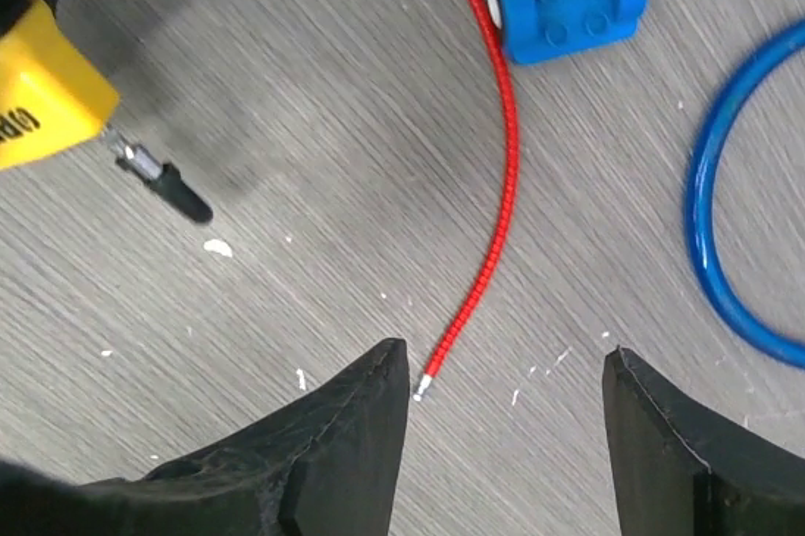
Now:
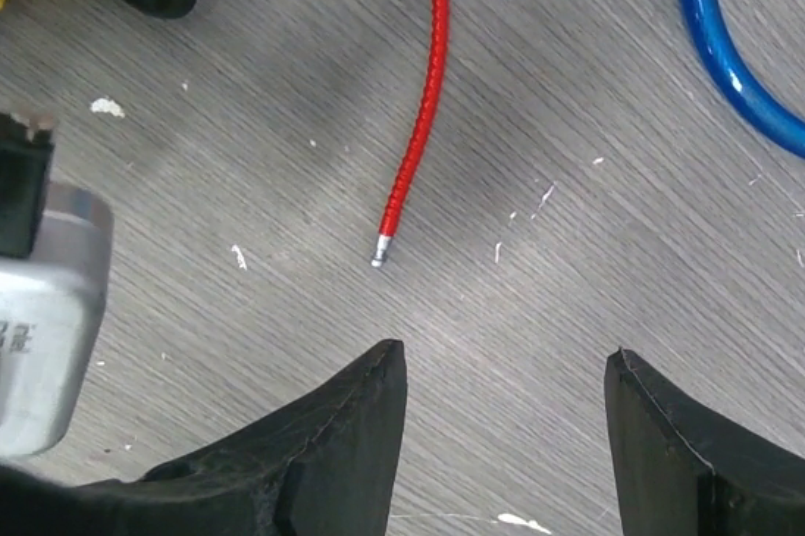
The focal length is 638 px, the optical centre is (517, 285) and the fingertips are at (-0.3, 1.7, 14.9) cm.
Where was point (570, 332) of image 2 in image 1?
[561, 466]
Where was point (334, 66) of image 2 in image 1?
[413, 239]
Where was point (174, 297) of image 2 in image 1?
[235, 406]
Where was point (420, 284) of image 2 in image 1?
[448, 416]
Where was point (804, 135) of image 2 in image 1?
[759, 332]
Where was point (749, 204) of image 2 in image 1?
[714, 379]
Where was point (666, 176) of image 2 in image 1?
[654, 351]
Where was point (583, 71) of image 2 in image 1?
[605, 266]
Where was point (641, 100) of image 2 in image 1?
[645, 293]
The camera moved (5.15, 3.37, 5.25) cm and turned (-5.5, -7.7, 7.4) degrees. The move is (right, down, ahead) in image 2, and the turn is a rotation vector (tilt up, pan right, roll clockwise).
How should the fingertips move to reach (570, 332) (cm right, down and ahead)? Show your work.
In image 1: (561, 466)
Lens distortion: small
With the camera's turn undone = (561, 466) rotated by (5.5, 7.7, -7.4) degrees = (666, 392)
Parallax in x = 666 - 570 = 96 px
Pixels from centre = 666 - 517 = 149 px
Depth = (focal length * move right - pixels from centre * move ahead) / parallax = (638 * 5.15 - 149 * 5.25) / 96 = (3285.7 - 782.25) / 96 = 2503.45 / 96 = 26.1 cm
Right of the camera = (x - centre x) * depth / focal length = (570 - 517) * 26.1 / 638 = 2.2 cm
Down from the camera = (y - centre y) * depth / focal length = (332 - 285) * 26.1 / 638 = 1.9 cm
Offset = (right, down, depth) - fingertips = (2.2, 1.9, 26.1) - (-0.3, 1.7, 14.9) = (2.5, 0.2, 11.2) cm
Between the fingers? no
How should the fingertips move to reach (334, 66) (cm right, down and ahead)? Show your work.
In image 1: (413, 239)
Lens distortion: small
With the camera's turn undone = (413, 239) rotated by (5.5, 7.7, -7.4) degrees = (490, 186)
Parallax in x = 490 - 334 = 156 px
Pixels from centre = 490 - 517 = -27 px
Depth = (focal length * move right - pixels from centre * move ahead) / parallax = (638 * 5.15 - (-27) * 5.25) / 156 = (3285.7 - (-141.75)) / 156 = 3427.45 / 156 = 22.0 cm
Right of the camera = (x - centre x) * depth / focal length = (334 - 517) * 22.0 / 638 = -6.3 cm
Down from the camera = (y - centre y) * depth / focal length = (66 - 285) * 22.0 / 638 = -7.6 cm
Offset = (right, down, depth) - fingertips = (-6.3, -7.6, 22.0) - (-0.3, 1.7, 14.9) = (-6.0, -9.3, 7.1) cm
Between the fingers? no
